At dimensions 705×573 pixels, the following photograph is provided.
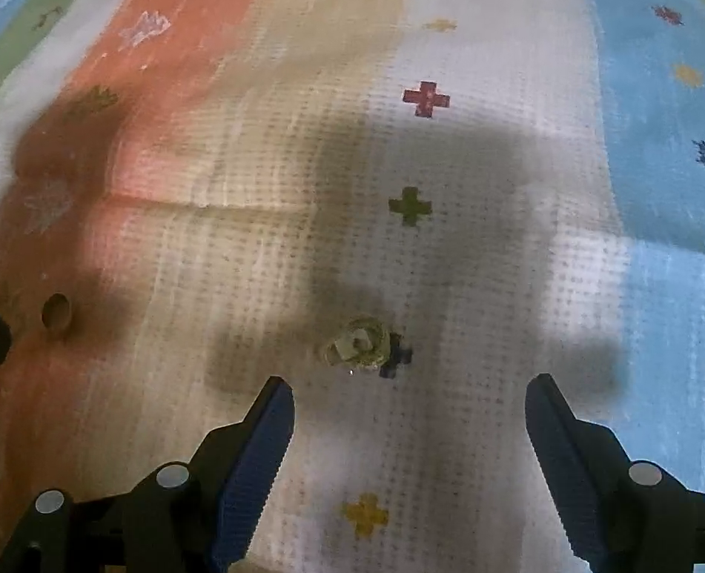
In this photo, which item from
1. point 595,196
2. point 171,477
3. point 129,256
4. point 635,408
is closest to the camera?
point 171,477

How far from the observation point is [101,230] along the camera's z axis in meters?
0.19

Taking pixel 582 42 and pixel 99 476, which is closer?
pixel 99 476

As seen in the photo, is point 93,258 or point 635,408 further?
point 93,258

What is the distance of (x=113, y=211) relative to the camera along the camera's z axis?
19.1 cm

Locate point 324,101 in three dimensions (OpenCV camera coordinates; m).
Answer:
(-0.014, -0.083, 0.194)

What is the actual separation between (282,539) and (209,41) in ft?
0.81

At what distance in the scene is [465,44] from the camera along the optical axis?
7.80 inches

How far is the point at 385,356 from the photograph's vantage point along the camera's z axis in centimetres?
15.5

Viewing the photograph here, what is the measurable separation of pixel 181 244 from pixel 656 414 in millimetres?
196

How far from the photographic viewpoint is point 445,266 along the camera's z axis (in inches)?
6.34

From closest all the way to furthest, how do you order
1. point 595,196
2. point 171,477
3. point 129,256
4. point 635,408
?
1. point 171,477
2. point 635,408
3. point 595,196
4. point 129,256

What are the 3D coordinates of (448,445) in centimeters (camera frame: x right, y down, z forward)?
(3.1, 5.3, 14.2)

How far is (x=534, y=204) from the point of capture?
161mm

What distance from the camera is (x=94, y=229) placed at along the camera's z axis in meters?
0.19

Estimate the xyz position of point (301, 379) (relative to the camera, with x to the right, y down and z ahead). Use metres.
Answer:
(-0.018, 0.032, 0.157)

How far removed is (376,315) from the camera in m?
0.16

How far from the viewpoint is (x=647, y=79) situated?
0.18 meters

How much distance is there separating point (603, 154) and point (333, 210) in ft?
0.39

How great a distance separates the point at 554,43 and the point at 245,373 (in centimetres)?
21.3

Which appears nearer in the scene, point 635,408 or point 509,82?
point 635,408

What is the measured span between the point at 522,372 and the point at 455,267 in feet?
0.14

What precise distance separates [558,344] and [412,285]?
56mm
